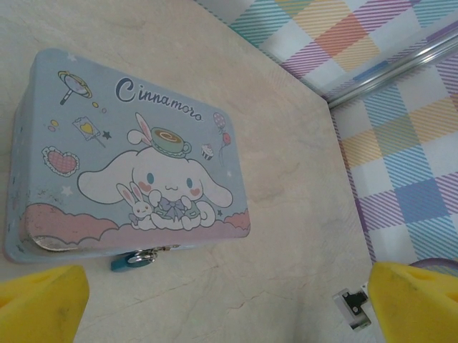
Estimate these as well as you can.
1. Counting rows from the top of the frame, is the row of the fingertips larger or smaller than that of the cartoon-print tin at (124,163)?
Larger
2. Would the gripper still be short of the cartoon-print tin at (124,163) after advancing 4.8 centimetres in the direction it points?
Yes
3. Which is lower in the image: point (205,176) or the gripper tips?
The gripper tips
